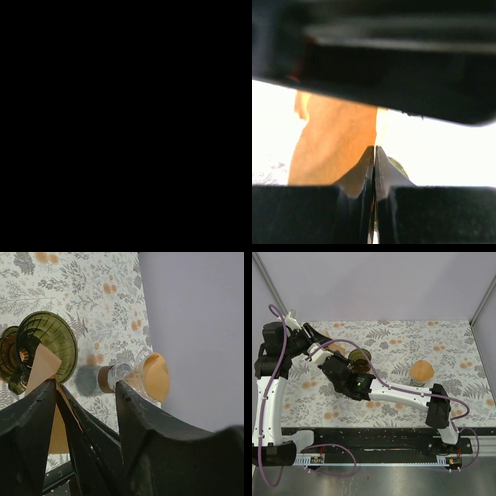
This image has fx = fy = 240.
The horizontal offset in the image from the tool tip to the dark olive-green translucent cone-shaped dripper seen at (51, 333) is 5.5 cm to the left.
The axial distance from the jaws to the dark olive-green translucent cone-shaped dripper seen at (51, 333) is 17.8 cm.
